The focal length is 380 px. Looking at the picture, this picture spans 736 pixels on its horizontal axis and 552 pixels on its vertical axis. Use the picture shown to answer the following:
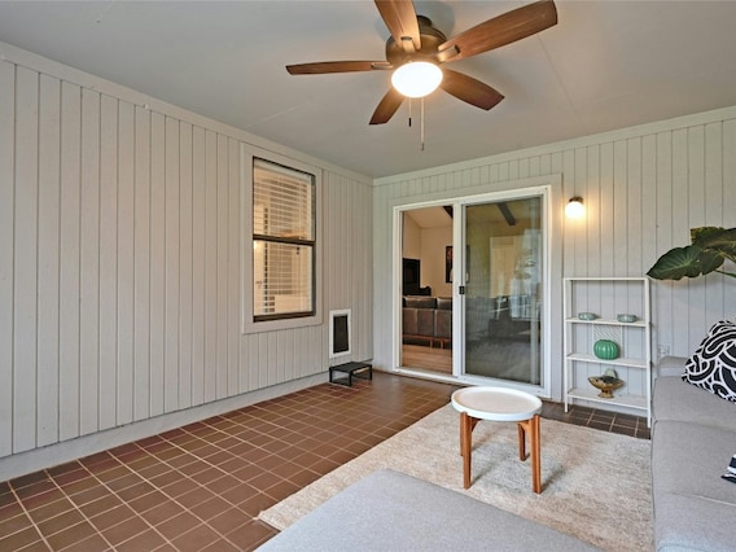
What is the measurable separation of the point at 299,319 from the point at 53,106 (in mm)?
2595

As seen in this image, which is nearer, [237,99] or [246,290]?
[237,99]

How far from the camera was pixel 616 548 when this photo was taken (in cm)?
164

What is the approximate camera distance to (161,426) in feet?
10.1

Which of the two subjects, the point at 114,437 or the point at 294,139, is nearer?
the point at 114,437

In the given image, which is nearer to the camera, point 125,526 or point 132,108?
point 125,526

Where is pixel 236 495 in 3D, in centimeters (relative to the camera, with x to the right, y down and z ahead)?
(-73, 122, 215)

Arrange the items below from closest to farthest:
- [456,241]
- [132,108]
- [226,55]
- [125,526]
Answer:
[125,526]
[226,55]
[132,108]
[456,241]

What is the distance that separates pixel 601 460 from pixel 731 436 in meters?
0.91

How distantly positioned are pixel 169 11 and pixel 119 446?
2.83m

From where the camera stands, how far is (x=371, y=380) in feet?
15.1

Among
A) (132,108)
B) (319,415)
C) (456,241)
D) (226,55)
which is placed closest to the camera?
(226,55)

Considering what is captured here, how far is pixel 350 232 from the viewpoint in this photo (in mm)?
4827

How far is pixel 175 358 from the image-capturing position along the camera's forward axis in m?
3.15

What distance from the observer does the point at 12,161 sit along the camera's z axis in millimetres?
2369

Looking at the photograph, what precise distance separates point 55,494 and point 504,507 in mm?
2472

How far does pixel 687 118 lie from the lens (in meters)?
3.11

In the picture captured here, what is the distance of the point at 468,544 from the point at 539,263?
333cm

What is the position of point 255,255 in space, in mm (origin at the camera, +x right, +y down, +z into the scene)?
(-1098, -199, 3800)

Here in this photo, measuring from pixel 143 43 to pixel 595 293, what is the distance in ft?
13.2

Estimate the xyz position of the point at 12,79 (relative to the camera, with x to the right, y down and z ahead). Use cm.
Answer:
(-212, -118, 236)

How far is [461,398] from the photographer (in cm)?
232

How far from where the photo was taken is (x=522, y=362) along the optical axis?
159 inches
